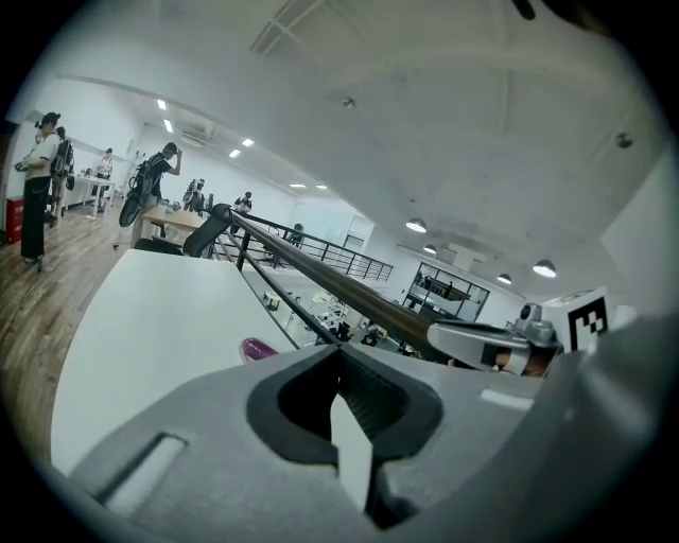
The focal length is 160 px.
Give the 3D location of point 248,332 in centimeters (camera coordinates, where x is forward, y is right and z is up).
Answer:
(29.8, -19.0, -13.2)

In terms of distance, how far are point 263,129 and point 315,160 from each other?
2.340ft

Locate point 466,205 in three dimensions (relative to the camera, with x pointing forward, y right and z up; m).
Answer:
(2.190, 2.143, 1.093)

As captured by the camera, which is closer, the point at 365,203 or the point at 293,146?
the point at 293,146

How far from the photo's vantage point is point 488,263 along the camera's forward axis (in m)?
3.437

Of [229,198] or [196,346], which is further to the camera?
[229,198]

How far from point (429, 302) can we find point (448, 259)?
1403 millimetres

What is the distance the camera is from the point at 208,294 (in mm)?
349

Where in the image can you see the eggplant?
(258, 348)

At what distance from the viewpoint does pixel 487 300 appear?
12.214ft

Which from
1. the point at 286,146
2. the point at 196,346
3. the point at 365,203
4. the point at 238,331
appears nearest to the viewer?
the point at 196,346

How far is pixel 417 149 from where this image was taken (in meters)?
1.588

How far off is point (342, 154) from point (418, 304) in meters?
4.364

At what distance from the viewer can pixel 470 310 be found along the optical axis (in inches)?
156.81

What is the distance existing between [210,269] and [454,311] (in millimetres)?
5518

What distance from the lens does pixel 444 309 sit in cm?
426.8

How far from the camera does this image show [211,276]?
433mm

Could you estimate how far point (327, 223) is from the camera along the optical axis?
415.0cm
